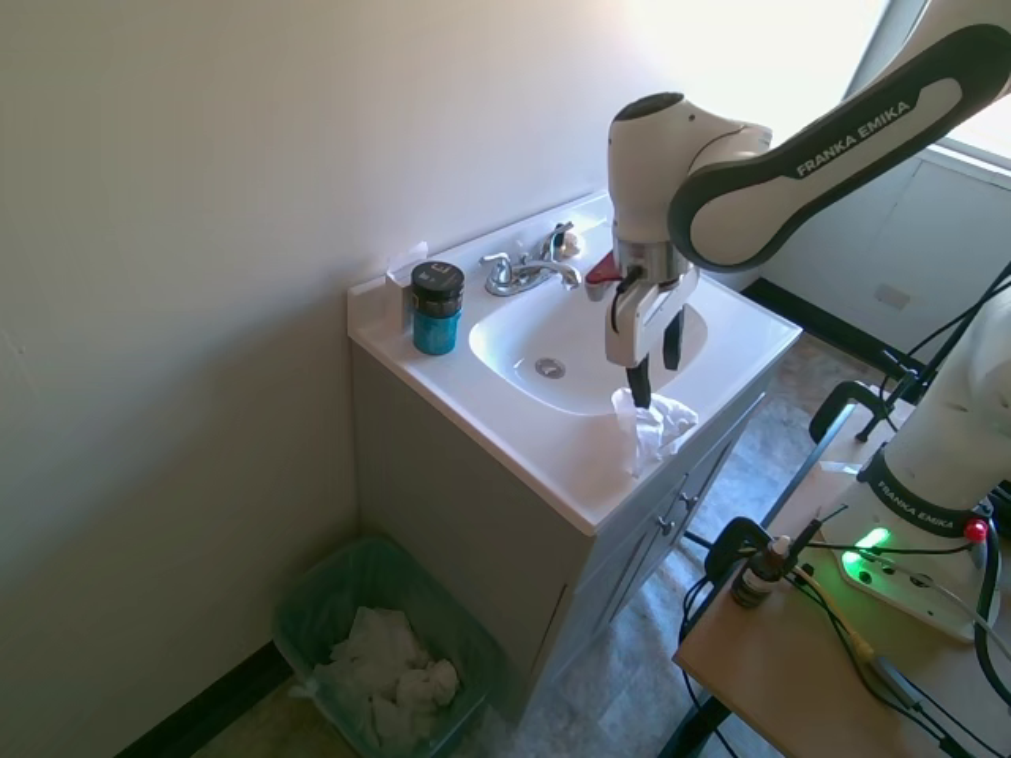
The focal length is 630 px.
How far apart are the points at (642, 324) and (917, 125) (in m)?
0.30
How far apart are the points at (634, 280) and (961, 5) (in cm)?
33.1
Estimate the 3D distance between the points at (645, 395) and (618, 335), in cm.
12.5
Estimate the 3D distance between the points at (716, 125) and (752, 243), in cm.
14.0
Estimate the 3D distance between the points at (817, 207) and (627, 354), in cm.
23.6
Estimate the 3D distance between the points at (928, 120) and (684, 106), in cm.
20.4
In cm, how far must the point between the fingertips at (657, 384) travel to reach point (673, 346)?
5.3
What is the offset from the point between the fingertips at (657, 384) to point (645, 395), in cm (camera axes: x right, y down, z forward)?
-2.7, 1.3, -4.7
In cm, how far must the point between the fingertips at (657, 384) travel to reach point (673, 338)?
6.2
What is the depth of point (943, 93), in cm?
44.8
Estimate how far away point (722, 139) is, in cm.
59.2
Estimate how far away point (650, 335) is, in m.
0.70
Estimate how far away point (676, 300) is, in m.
0.75
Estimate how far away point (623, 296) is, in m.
0.65
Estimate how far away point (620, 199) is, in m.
0.64
